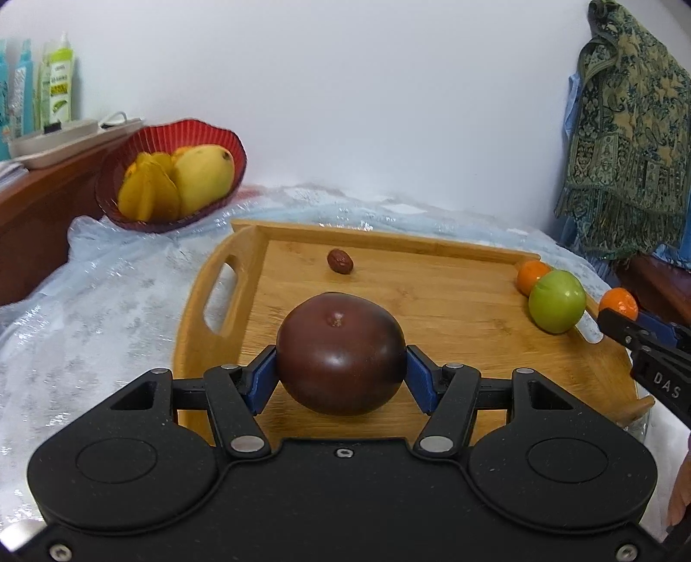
Q1. How far off is the held mandarin located at column 619, row 303 from whoever took this picture?
A1. around 17.1 cm

Q2. How far off is the wooden tray located at column 432, row 247 from whoever took this picture?
A2. around 35.3 cm

Q3. How far off is the green fruit located at column 556, row 300 from whoever took this picture?
A3. around 24.4 cm

Q4. How far off is the large dark purple fruit located at column 342, row 352 from whoever took this picture?
A4. around 12.4 cm

Q5. How far off is the spot at column 242, row 29 from whoever took this picture?
A5. around 45.0 cm

Q6. How far off is the spot at column 599, row 263 from whoever took this picture?
A6. around 58.9 cm

